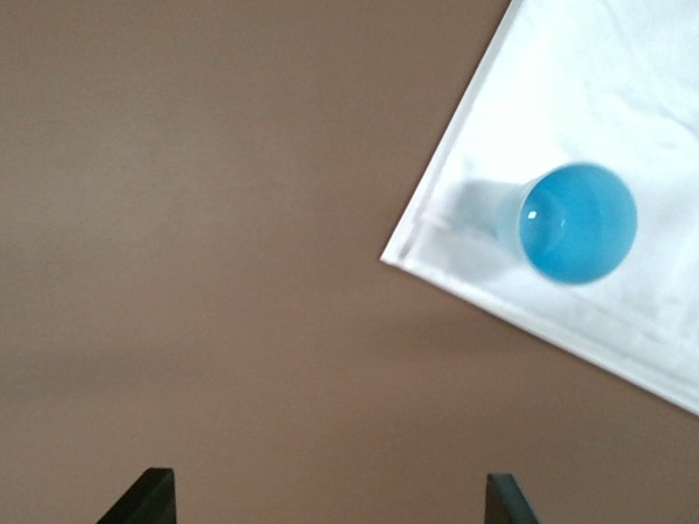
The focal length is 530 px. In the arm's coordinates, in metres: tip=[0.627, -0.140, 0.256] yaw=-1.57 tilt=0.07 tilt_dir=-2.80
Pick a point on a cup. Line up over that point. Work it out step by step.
Cup: at (580, 223)
Spot straight below the gripper: (344, 327)
Gap right in the picture: about 0.174 m
Gap up in the picture: about 0.078 m
Picture right, in the arm's axes = (cos(yaw), sin(yaw)) = (cos(-1.57), sin(-1.57)) = (0.001, -1.000)
Picture up, in the arm's axes = (-sin(yaw), cos(yaw)) = (1.000, 0.001)
Move = gap right * picture right + gap up * picture up = 0.174 * (0.001, -1.000) + 0.078 * (1.000, 0.001) = (0.078, -0.174) m
New position = tip + move = (0.627, -0.140) + (0.078, -0.174) = (0.705, -0.314) m
Distance to move = sqrt(0.078^2 + (-0.174)^2) = 0.191 m
Lined up before moving (within 0.02 m)? 0.191 >= 0.02, so no
